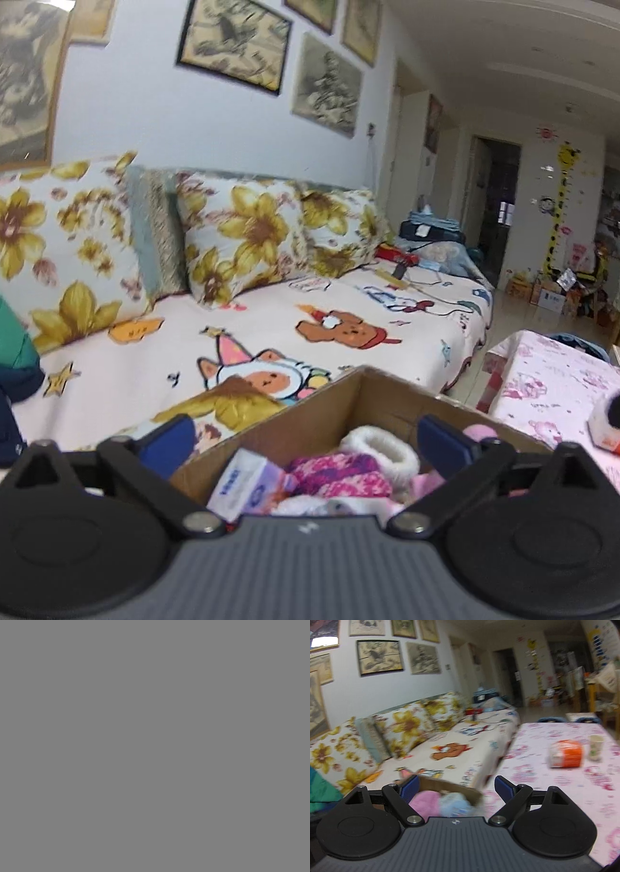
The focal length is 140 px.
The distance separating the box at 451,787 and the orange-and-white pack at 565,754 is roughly 0.35 m.
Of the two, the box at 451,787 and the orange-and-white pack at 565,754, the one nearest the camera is the box.
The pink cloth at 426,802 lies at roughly 0.20 m from the camera.
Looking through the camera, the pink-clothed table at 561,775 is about 0.34 m away.
